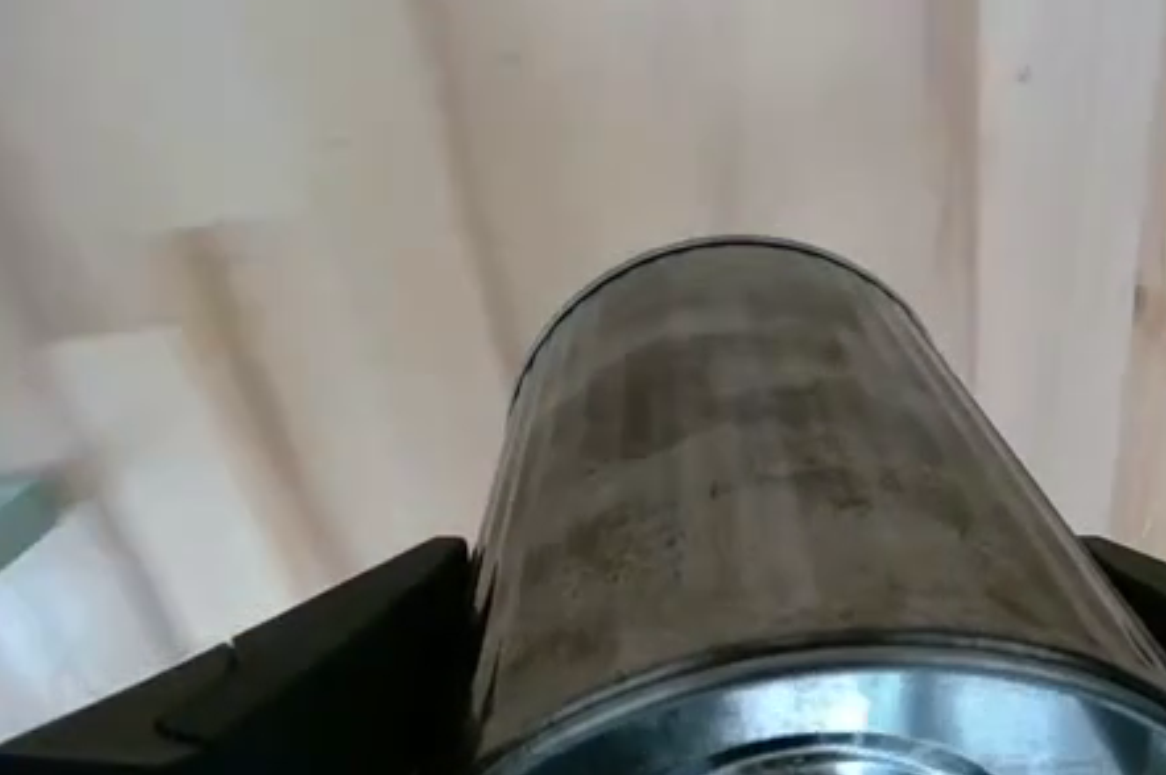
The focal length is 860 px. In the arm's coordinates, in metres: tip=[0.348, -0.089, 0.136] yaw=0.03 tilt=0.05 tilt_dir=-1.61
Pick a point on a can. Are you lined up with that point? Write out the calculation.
Can: at (766, 533)
Where the gripper would land: (774, 583)
Offset right in the picture ≈ -0.004 m
Offset up in the picture ≈ 0.024 m
Picture right, in the arm's axes = (cos(yaw), sin(yaw)) = (cos(0.03), sin(0.03)) = (1.000, 0.030)
Picture up, in the arm's axes = (-sin(yaw), cos(yaw)) = (-0.030, 1.000)
Move = offset right * picture right + offset up * picture up = -0.004 * (1.000, 0.030) + 0.024 * (-0.030, 1.000) = (-0.005, 0.024) m
Goal = tip + move = (0.348, -0.089) + (-0.005, 0.024) = (0.343, -0.065) m
Distance to move = sqrt((-0.005)^2 + 0.024^2) = 0.025 m
Lined up (within 0.02 m)? 0.025 >= 0.02, so no
